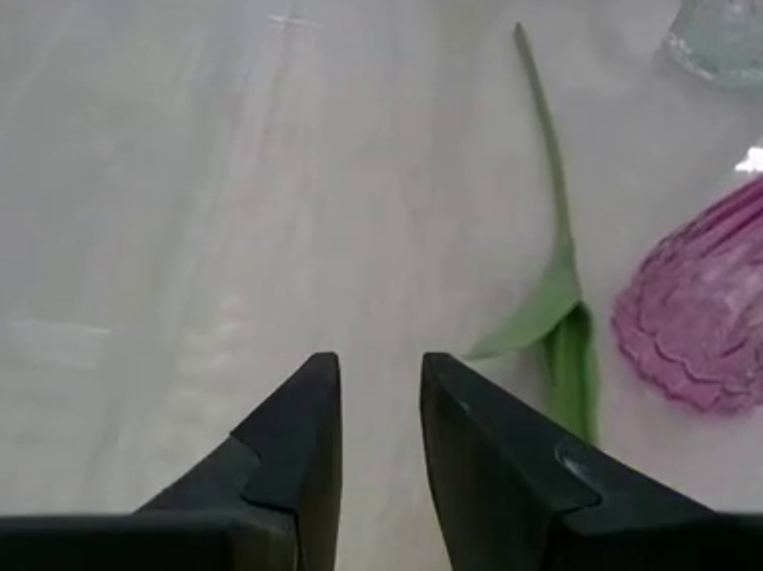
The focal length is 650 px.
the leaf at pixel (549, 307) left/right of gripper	right
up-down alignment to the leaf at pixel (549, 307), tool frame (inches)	1.5 down
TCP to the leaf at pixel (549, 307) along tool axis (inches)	4.9
